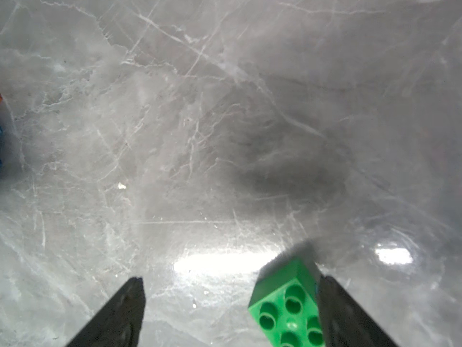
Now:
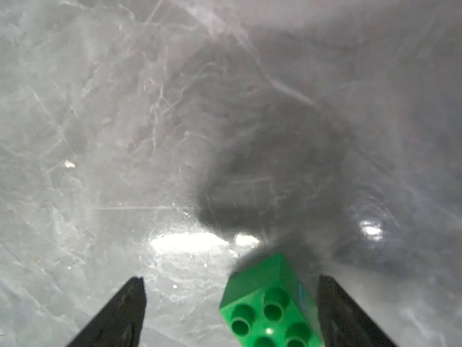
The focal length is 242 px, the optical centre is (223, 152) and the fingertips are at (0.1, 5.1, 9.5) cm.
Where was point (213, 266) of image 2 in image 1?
[240, 273]
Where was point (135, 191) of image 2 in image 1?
[174, 208]
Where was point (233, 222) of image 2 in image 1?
[256, 233]
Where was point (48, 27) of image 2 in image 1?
[111, 80]
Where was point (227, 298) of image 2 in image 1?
[253, 299]
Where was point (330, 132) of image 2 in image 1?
[334, 156]
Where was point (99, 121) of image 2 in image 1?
[147, 150]
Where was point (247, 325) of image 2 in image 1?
[273, 320]
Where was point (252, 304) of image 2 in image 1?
[275, 301]
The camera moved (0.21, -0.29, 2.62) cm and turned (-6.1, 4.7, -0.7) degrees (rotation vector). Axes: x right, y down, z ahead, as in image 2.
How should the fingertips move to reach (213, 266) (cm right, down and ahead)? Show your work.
Match in image 1: (240, 273)
Lens distortion: small
Without the rotation = (240, 273) rotated by (6.1, -4.7, 0.7) degrees = (219, 242)
Disparity in y = 242 - 266 = -24 px
Pixels from centre = 242 - 152 = 90 px
Depth = (focal length × move down - pixels from centre × move ahead) / disparity = (242 × (-0.29) - 90 × 2.62) / (-24) = (-70.18 - 235.8) / (-24) = -305.98 / (-24) = 12.7 cm
Right of the camera ≈ -0.5 cm
Down from the camera ≈ 5.6 cm
From the fingertips = (right, down, depth) - fingertips = (-0.5, 5.6, 12.7) - (0.1, 5.1, 9.5) = (-0.6, 0.5, 3.2) cm
Would closing now pinch that exact spot? no
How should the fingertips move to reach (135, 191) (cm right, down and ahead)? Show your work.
Match in image 1: (174, 208)
Lens distortion: small
Without the rotation = (174, 208) rotated by (6.1, -4.7, 0.7) degrees = (154, 182)
Disparity in x = 154 - 135 = 19 px
Pixels from centre = 154 - 223 = -69 px
Depth = (focal length × move right - pixels from centre × move ahead) / disparity = (242 × 0.21 - (-69) × 2.62) / 19 = (50.82 - (-180.78)) / 19 = 231.6 / 19 = 12.2 cm
Right of the camera ≈ -4.5 cm
Down from the camera ≈ 1.8 cm
From the fingertips = (right, down, depth) - fingertips = (-4.5, 1.8, 12.2) - (0.1, 5.1, 9.5) = (-4.6, -3.3, 2.7) cm
Would closing now pinch that exact spot? no
